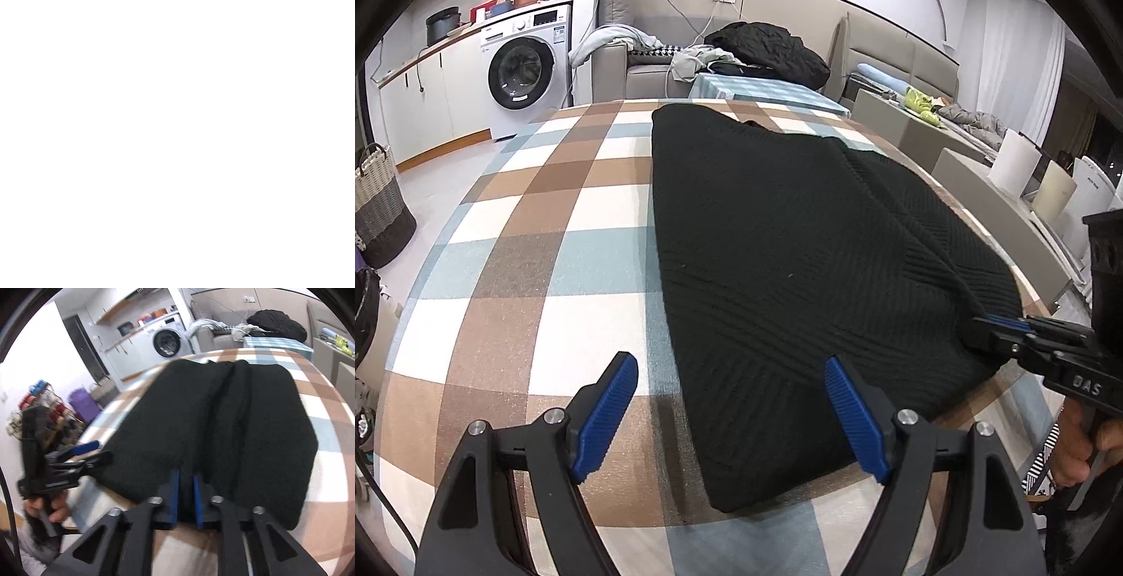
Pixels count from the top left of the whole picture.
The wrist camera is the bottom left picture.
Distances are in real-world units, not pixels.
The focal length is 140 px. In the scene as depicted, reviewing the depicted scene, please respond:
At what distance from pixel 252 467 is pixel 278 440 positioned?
1.82 inches

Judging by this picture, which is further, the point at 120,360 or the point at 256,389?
the point at 120,360

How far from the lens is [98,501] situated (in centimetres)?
16.3

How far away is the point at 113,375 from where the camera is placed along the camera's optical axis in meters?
2.662

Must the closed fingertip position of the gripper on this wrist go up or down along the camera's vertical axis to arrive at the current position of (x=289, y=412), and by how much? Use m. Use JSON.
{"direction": "up", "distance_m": 0.075}

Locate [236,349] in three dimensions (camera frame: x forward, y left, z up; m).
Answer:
(0.441, -0.222, 0.378)

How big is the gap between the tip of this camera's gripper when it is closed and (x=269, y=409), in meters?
0.145

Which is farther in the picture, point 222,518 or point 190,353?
point 190,353

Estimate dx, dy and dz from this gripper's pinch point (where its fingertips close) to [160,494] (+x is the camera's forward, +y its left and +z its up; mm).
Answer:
(-47, 15, 1)

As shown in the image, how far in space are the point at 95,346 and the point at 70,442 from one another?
7.784ft

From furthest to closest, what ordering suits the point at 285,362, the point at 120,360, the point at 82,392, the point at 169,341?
1. the point at 120,360
2. the point at 169,341
3. the point at 82,392
4. the point at 285,362

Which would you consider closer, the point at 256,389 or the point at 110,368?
the point at 256,389

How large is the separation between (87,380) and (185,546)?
2.206 m

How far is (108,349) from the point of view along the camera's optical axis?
7.162 ft

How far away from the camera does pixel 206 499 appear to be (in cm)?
7.8

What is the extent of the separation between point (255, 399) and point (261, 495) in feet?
0.470

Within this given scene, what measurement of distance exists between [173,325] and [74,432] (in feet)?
6.784

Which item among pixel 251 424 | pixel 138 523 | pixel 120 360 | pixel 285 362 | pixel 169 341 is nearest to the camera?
pixel 138 523

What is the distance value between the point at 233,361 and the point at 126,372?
9.548ft

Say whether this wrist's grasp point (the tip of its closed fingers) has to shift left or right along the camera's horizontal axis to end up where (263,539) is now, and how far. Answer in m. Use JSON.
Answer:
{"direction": "right", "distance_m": 0.037}

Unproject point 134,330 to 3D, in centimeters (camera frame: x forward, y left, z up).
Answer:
(173.7, 88.3, 198.6)

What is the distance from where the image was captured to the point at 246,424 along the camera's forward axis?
0.518 ft

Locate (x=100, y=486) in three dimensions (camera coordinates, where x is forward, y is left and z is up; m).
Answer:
(0.183, 0.135, -0.075)

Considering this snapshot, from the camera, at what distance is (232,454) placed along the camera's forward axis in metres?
0.139

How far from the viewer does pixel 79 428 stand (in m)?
1.363

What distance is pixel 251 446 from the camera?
0.137 meters

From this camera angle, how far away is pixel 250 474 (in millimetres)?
120
